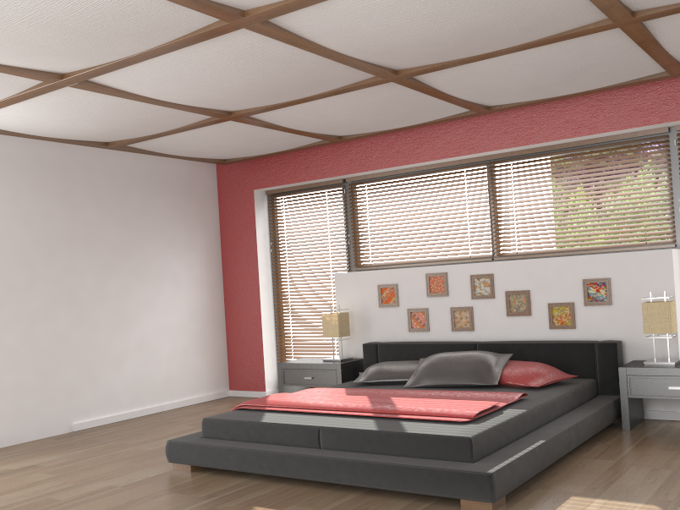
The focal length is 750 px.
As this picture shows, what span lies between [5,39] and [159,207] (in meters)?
3.76

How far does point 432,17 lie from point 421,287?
10.4 feet

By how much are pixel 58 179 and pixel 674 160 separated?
4886 millimetres

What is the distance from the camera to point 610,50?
4.41 meters

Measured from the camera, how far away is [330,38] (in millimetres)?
3887

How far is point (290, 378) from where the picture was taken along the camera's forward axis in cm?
665

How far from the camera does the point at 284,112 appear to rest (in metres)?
5.45

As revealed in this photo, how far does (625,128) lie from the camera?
18.2 feet

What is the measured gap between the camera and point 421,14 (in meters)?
3.54

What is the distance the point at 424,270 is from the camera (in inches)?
251

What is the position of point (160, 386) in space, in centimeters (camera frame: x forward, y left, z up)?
(704, 170, -125)

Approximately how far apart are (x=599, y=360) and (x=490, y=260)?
1330 millimetres

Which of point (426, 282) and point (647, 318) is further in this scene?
point (426, 282)

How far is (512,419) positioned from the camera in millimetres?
4071

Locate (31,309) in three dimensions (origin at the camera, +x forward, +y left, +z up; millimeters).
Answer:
(6016, 2482, -436)

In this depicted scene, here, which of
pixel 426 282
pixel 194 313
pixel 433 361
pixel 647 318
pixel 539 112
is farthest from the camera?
pixel 194 313

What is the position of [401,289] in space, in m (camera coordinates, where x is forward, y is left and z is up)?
(6.50, -0.53, -0.30)

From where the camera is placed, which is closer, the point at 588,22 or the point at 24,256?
the point at 588,22

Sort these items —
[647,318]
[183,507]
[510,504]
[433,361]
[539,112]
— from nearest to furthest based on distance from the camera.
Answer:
[510,504], [183,507], [647,318], [433,361], [539,112]

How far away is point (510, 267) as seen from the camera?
5938 millimetres

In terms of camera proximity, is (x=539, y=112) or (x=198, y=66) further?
(x=539, y=112)

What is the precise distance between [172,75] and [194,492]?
7.69 ft

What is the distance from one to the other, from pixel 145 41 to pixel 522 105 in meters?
3.05
